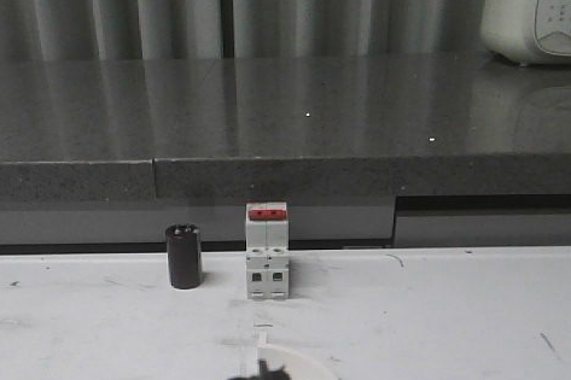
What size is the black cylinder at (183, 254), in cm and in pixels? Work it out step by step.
Physical span: about 5.7 cm
Opposite edges: (181, 224), (187, 289)
Span in the image = sqrt((187 - 181)^2 + (289 - 224)^2) = 65 px
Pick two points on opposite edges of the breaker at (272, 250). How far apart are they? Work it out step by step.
Physical span: about 3.4 cm
Opposite edges: (247, 251), (288, 250)
Span in the image = sqrt((288 - 247)^2 + (251 - 250)^2) = 41 px
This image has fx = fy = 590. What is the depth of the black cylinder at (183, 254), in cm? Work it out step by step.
Depth = focal length * physical span / span in the image = 590 * 5.7 / 65 = 51.7 cm
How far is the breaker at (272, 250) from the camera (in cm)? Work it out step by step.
Depth = focal length * physical span / span in the image = 590 * 3.4 / 41 = 48.9 cm
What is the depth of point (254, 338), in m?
0.456
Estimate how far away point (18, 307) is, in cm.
50.7
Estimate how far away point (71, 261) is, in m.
0.581
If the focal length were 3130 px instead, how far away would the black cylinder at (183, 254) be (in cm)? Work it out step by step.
Depth = focal length * physical span / span in the image = 3130 * 5.7 / 65 = 274.5 cm
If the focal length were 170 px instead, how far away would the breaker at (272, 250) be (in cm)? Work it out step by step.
Depth = focal length * physical span / span in the image = 170 * 3.4 / 41 = 14.1 cm
